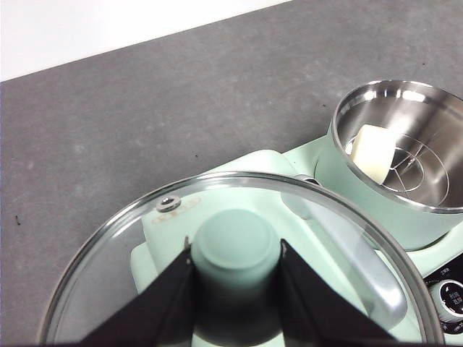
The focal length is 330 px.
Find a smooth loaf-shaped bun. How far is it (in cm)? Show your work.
Location: (374, 152)
Edge pixels: (352, 148), (392, 158)
Size in pixels = sqrt((392 - 352)**2 + (158 - 148)**2) = 41 px
True size ~ 3.9 cm
Distance = focal length * true size / size in pixels = 330 * 3.9 / 41 = 31.4 cm
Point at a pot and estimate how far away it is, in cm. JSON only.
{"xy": [434, 108], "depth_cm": 34.5}
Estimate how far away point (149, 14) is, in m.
0.572
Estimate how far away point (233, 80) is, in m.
0.549
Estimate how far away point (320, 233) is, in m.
0.181
